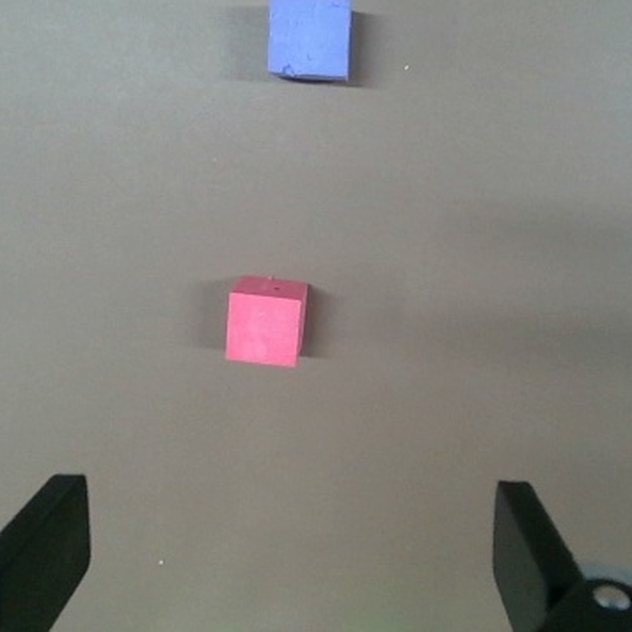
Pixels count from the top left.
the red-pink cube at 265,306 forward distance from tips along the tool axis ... 40.8 centimeters
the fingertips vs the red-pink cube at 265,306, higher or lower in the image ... lower
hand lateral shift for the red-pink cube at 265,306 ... 4.9 centimeters left
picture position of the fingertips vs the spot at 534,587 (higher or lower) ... higher
